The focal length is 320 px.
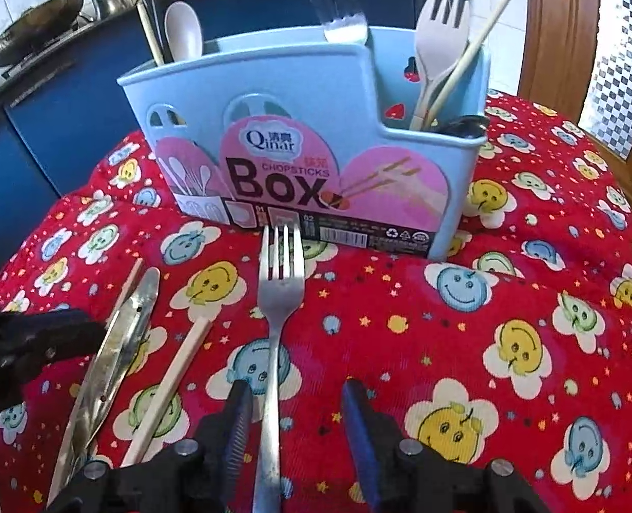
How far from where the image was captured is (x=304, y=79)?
111mm

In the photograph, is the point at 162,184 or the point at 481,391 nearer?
the point at 481,391

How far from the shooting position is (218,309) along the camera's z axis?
0.154 metres

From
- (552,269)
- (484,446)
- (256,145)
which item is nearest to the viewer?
(484,446)

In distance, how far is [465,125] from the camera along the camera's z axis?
12.6cm

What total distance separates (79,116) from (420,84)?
0.687 metres

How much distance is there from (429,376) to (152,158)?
0.998ft

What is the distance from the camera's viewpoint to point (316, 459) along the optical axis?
0.102 meters

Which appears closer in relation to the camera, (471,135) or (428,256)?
(471,135)

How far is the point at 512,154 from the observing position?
0.227m

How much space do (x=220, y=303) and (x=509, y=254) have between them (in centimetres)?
18.0

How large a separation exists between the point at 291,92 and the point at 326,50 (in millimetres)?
25

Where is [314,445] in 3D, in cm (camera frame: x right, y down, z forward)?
(0.0, 7.3, 10.6)

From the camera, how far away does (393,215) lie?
0.153 meters

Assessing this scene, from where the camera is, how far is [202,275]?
0.169 m

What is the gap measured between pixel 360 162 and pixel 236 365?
10.7 centimetres

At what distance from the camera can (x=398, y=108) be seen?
0.552ft

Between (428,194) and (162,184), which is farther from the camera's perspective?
(162,184)

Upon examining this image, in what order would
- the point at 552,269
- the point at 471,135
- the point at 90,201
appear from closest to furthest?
the point at 471,135 < the point at 552,269 < the point at 90,201

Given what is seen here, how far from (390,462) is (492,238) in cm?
17.5

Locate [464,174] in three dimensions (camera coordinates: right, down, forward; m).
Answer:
(0.066, -0.039, 0.127)

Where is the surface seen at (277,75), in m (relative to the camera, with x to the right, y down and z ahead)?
(-0.014, -0.075, 0.112)

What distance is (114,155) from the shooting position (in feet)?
0.997
